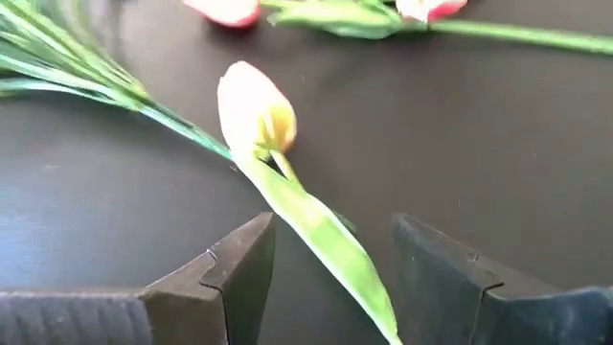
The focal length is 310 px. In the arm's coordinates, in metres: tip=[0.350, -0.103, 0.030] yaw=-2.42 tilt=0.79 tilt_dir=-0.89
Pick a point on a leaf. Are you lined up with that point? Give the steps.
Leaf: pixel (327, 236)
Spot straight below the gripper: (332, 241)
Error right in the picture ≈ -0.002 m
Error up in the picture ≈ 0.002 m
Picture right, in the arm's axes = (cos(yaw), sin(yaw)) = (cos(-2.42), sin(-2.42)) = (-0.751, -0.661)
Picture up, in the arm's axes = (-sin(yaw), cos(yaw)) = (0.661, -0.751)
Move = error right * picture right + error up * picture up = -0.002 * (-0.751, -0.661) + 0.002 * (0.661, -0.751) = (0.003, 0.000) m
Goal = tip + move = (0.350, -0.103) + (0.003, 0.000) = (0.353, -0.103) m
Length of the move = sqrt(0.003^2 + 0.000^2) = 0.003 m
Lined up (within 0.02 m)? 0.003 < 0.02, so yes
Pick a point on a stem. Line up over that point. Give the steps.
Stem: pixel (581, 42)
Spot straight below the gripper: (332, 241)
Error right in the picture ≈ 0.166 m
Error up in the picture ≈ 0.132 m
Picture right, in the arm's axes = (cos(yaw), sin(yaw)) = (cos(-2.42), sin(-2.42)) = (-0.751, -0.661)
Picture up, in the arm's axes = (-sin(yaw), cos(yaw)) = (0.661, -0.751)
Move = error right * picture right + error up * picture up = 0.166 * (-0.751, -0.661) + 0.132 * (0.661, -0.751) = (-0.037, -0.209) m
Goal = tip + move = (0.350, -0.103) + (-0.037, -0.209) = (0.313, -0.312) m
Length of the move = sqrt((-0.037)^2 + (-0.209)^2) = 0.212 m
Lined up before the move (within 0.02 m)? 0.212 >= 0.02, so no
